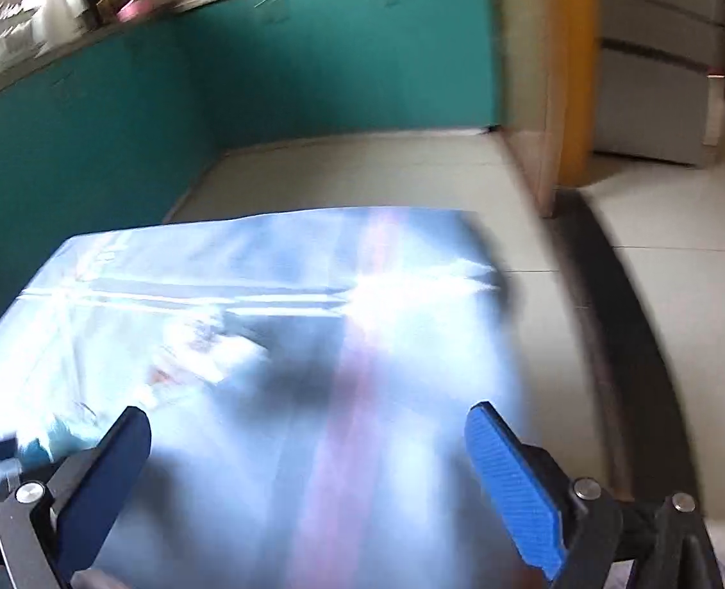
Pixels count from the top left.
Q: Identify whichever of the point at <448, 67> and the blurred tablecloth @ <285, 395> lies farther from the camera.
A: The point at <448, 67>.
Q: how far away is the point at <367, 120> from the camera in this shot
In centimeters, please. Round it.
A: 159 centimeters.
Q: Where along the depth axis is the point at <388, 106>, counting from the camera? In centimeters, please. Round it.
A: 153 centimeters.
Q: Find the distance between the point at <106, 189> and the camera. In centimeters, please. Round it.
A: 100 centimeters.
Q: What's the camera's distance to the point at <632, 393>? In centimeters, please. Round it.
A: 69 centimeters.
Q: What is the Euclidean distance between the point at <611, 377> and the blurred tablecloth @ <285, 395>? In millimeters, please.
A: 784 millimeters.
